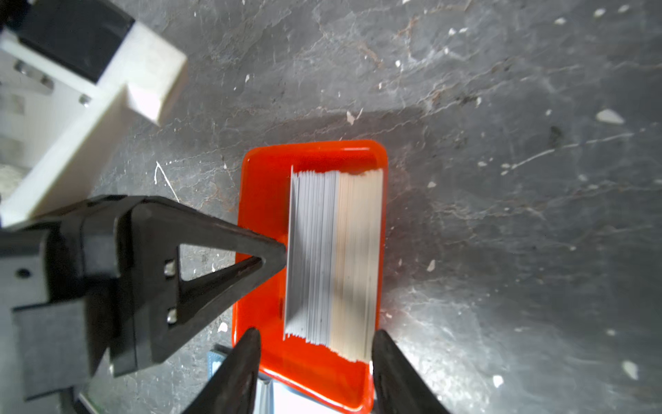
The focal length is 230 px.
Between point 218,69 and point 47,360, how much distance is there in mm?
236

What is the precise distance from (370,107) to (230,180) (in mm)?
139

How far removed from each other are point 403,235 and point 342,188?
57mm

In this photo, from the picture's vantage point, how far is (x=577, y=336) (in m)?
0.11

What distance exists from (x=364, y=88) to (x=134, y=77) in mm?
129

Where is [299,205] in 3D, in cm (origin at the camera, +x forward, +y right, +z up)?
(12.9, -1.0, 0.1)

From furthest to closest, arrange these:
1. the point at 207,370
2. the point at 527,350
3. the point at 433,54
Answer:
1. the point at 207,370
2. the point at 433,54
3. the point at 527,350

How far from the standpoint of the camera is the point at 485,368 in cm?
12.5

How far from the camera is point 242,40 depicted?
21.6 cm

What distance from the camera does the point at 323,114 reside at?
175 mm

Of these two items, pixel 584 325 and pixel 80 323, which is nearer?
pixel 80 323

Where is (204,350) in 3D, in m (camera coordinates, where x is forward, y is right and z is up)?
(0.228, -0.111, -0.132)

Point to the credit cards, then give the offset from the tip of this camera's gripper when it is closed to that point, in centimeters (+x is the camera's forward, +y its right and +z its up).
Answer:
(333, 258), offset (2.4, 0.9, 2.6)

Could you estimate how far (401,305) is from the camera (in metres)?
0.14

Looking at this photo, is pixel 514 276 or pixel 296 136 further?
pixel 296 136

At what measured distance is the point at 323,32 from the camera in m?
0.18

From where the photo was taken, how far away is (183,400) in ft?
0.79

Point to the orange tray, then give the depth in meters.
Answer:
(264,200), 0.163 meters

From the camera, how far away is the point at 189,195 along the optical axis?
24.6 cm
